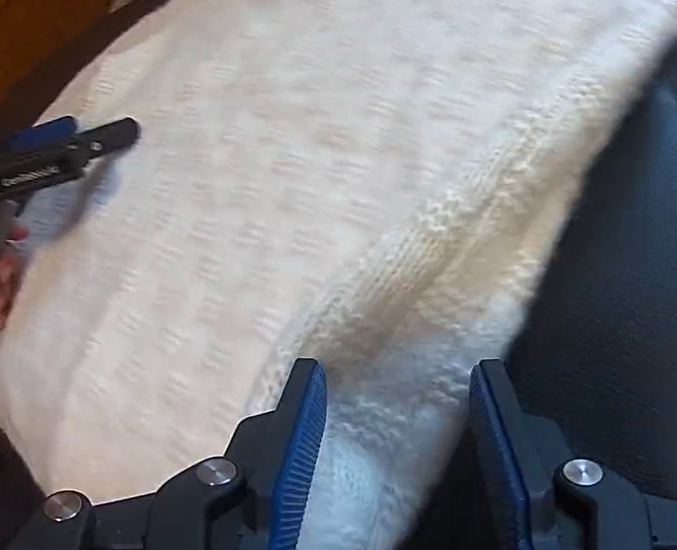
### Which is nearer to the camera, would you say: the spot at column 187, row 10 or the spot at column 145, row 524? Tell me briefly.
The spot at column 145, row 524 is closer.

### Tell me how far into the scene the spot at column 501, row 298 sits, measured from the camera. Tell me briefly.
Somewhere near 13.7 centimetres.

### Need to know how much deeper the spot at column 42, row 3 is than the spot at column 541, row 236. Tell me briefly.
Something like 98.0 centimetres.

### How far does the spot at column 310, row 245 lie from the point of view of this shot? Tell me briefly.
19.4 centimetres or so.

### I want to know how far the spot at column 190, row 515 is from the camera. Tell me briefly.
Somewhere near 6.9 centimetres.

